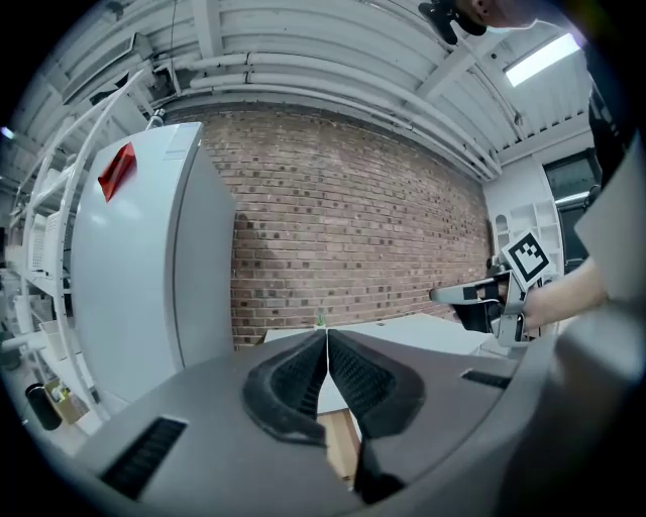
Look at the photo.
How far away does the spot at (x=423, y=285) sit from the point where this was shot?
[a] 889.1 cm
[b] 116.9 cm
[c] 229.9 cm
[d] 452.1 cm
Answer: [b] 116.9 cm
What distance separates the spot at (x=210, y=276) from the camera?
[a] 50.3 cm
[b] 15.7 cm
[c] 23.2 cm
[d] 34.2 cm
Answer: [a] 50.3 cm
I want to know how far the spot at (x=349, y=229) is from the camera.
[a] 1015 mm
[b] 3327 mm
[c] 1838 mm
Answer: [a] 1015 mm
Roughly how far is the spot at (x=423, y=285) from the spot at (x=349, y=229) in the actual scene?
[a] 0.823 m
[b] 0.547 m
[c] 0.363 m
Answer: [a] 0.823 m
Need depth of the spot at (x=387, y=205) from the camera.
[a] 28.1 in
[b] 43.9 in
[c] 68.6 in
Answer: [b] 43.9 in
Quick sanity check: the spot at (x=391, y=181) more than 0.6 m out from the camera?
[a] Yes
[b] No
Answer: [a] Yes
